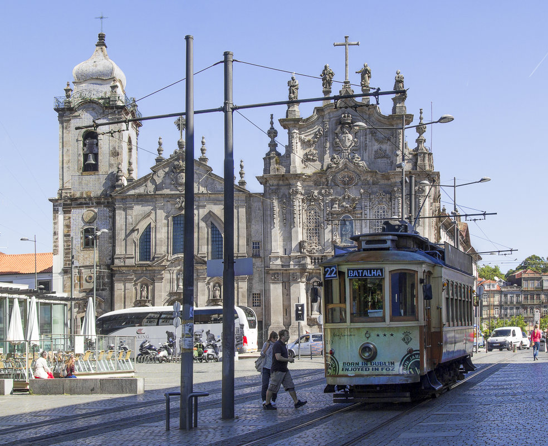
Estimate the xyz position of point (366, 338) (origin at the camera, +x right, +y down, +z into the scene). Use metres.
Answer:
(1.83, 2.28, 15.80)

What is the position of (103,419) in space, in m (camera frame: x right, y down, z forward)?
(-3.52, 4.05, 16.52)

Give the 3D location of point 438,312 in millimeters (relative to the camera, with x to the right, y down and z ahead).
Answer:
(3613, 1957, 17609)

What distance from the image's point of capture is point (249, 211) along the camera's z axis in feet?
188

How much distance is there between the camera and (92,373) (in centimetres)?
2830

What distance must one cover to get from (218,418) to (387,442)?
4.95 m

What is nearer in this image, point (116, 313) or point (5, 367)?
point (5, 367)

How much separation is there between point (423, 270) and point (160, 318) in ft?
118

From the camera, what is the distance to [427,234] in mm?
54906

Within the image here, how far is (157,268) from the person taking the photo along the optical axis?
5678 cm

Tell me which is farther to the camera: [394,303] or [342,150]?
[342,150]

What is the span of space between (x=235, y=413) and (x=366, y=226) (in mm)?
40797

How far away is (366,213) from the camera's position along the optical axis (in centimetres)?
5550

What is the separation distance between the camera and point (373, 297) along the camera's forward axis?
52.6 ft

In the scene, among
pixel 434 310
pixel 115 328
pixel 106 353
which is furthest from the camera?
pixel 115 328

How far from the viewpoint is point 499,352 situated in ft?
173

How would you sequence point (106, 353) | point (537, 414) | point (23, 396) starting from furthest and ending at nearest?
point (106, 353)
point (23, 396)
point (537, 414)

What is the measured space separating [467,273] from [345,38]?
3595 cm

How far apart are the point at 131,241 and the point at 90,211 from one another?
3990mm

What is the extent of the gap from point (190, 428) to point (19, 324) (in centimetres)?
1683

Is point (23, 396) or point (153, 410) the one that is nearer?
point (153, 410)

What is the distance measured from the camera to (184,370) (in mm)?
14023

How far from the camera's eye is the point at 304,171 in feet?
185
